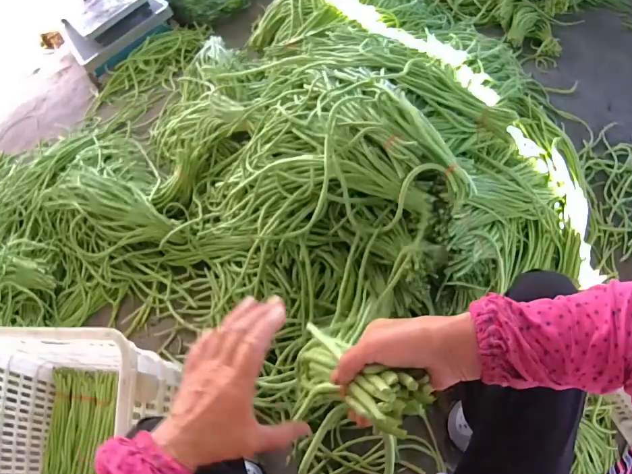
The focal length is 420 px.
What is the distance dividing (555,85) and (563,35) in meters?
0.257

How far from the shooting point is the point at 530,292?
0.434m

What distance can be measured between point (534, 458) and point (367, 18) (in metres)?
1.089

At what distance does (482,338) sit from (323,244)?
0.520 metres

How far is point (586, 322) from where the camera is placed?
254 mm

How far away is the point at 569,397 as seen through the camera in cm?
35.8

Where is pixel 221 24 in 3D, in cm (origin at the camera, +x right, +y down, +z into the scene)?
(-34.5, -86.6, 148.9)

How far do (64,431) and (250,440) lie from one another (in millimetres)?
703

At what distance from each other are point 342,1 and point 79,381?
1.236 metres

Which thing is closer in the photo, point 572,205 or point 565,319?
point 565,319

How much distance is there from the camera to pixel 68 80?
1482mm

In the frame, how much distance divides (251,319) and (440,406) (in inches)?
20.68

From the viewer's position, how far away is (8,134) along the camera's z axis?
4.467 feet

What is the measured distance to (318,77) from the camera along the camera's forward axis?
0.824 m

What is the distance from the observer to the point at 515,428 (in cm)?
35.6

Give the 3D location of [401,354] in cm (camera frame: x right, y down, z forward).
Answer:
(6.7, 8.7, 30.3)

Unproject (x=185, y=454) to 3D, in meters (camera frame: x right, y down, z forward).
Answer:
(-0.100, 0.177, 0.291)

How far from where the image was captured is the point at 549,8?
1.163 metres

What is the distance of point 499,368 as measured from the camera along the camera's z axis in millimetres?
281
